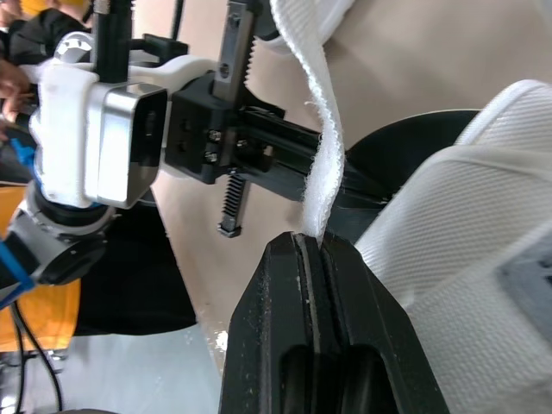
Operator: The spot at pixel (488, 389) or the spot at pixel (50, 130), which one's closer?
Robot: The spot at pixel (488, 389)
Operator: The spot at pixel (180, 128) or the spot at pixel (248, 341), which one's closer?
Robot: The spot at pixel (248, 341)
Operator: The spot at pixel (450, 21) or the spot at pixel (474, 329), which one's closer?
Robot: The spot at pixel (474, 329)
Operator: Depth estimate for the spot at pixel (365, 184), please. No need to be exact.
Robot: Roughly 15 centimetres
